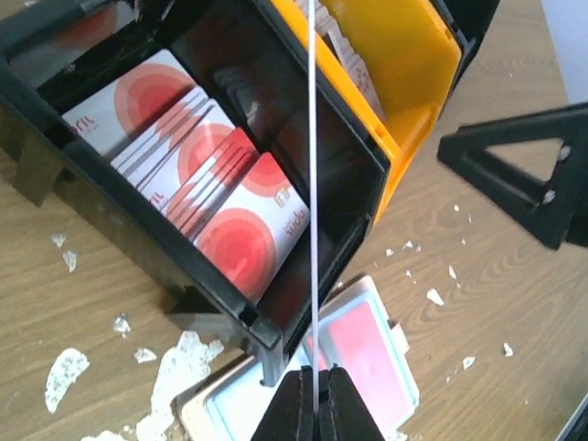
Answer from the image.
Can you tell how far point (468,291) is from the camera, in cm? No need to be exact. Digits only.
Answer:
38
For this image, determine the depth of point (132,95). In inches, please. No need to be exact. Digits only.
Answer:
9
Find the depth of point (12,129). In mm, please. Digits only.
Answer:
176
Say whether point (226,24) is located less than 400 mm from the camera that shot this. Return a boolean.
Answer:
True
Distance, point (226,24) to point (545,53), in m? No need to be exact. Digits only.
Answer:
0.54
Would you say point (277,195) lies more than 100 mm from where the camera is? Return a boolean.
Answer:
True
